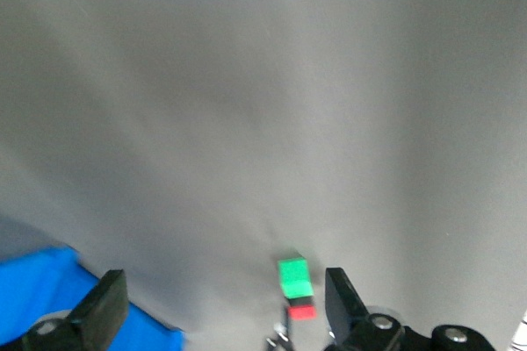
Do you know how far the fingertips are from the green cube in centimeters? It measures 29.1 cm.
